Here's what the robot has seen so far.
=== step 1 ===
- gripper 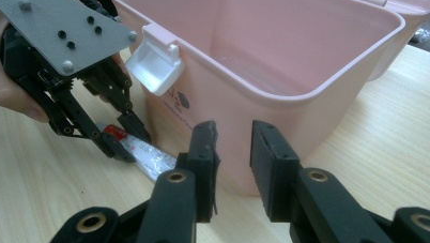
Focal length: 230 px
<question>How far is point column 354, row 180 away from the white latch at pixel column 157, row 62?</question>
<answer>214 mm</answer>
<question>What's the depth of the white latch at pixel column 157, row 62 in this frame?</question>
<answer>171 mm</answer>
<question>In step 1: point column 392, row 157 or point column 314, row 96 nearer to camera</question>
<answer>point column 314, row 96</answer>
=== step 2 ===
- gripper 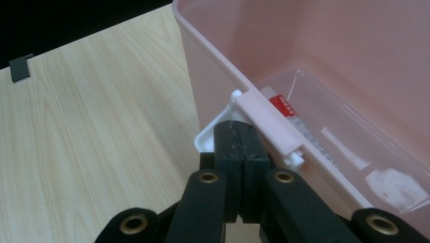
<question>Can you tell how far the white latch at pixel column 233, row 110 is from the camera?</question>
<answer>87 mm</answer>
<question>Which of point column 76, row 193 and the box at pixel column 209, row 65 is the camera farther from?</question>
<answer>point column 76, row 193</answer>
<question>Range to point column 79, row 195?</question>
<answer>205 mm</answer>
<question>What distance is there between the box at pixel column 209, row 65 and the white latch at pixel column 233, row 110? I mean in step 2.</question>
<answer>28 mm</answer>
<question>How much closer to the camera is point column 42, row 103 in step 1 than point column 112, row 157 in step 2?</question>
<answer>44 mm</answer>
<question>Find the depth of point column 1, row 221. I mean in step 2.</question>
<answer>196 mm</answer>
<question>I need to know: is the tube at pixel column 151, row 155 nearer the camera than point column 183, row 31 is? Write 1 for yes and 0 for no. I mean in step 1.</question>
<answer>1</answer>
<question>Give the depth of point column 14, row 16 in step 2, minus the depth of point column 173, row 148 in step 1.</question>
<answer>79 mm</answer>
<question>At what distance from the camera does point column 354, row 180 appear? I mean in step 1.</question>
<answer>229 mm</answer>
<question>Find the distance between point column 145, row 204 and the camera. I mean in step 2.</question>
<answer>199 mm</answer>
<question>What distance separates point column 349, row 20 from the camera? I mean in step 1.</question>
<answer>214 mm</answer>
